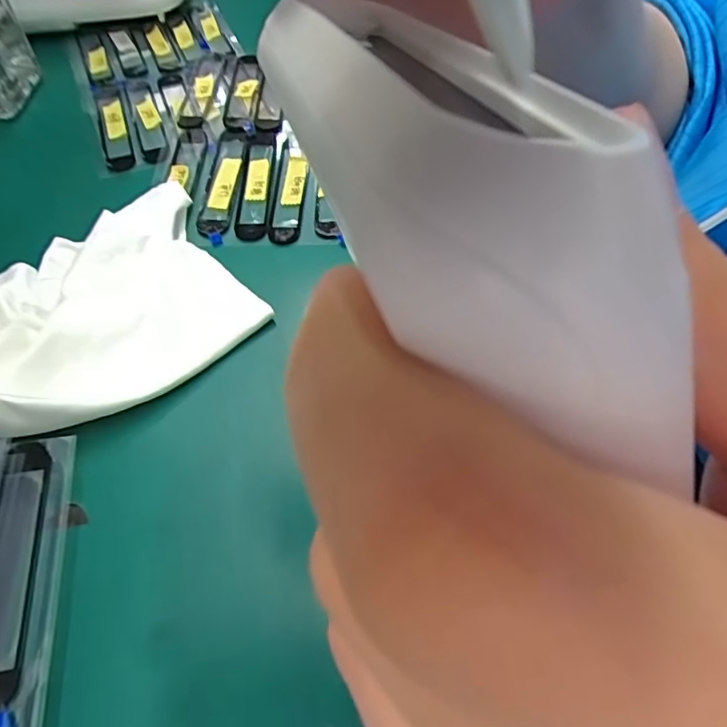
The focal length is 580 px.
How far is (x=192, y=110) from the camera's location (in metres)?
0.323

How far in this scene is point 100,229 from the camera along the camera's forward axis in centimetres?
26.9

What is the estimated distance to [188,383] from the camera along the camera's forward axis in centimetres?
22.7

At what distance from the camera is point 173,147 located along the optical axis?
0.312 metres

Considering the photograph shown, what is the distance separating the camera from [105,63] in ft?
1.160

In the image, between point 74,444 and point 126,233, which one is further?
point 126,233

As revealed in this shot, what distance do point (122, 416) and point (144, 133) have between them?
180mm

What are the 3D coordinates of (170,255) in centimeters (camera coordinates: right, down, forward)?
(-8.7, -4.8, 25.9)

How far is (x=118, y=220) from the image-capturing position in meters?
0.274

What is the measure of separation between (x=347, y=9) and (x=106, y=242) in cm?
19.8

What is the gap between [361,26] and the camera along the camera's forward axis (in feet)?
0.347

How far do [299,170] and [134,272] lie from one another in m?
0.101

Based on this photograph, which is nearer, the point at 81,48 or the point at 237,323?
the point at 237,323

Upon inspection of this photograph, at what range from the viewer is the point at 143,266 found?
0.254m

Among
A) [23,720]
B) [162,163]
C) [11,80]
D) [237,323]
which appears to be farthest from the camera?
[11,80]

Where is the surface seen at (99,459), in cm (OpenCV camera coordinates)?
(-9.5, 3.5, 20.7)

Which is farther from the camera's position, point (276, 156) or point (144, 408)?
point (276, 156)

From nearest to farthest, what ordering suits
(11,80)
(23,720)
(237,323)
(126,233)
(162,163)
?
(23,720) → (237,323) → (126,233) → (162,163) → (11,80)

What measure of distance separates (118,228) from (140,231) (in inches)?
0.46

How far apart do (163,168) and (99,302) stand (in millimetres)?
103

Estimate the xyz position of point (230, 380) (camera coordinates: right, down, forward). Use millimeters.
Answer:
(-54, 7, 233)

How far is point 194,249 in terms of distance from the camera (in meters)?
0.266

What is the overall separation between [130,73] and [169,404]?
0.243 meters
